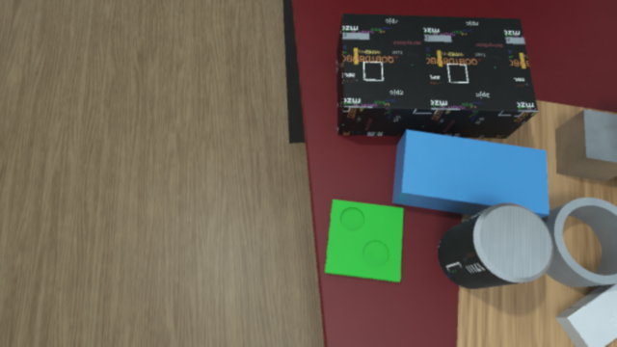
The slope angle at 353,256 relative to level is 0 deg.
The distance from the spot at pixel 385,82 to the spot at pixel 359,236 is 17.9 cm.
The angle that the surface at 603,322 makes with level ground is 0 deg.
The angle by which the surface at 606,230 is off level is 90 deg.
